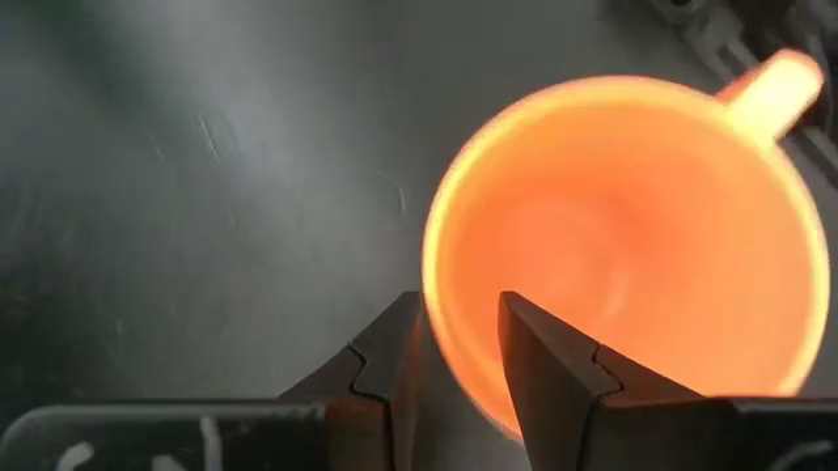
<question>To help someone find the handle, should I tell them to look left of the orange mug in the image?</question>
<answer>no</answer>
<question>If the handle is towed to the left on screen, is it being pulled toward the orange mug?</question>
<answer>yes</answer>
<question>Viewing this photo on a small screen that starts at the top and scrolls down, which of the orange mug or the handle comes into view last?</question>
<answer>the orange mug</answer>
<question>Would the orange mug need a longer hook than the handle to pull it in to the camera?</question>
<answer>yes</answer>
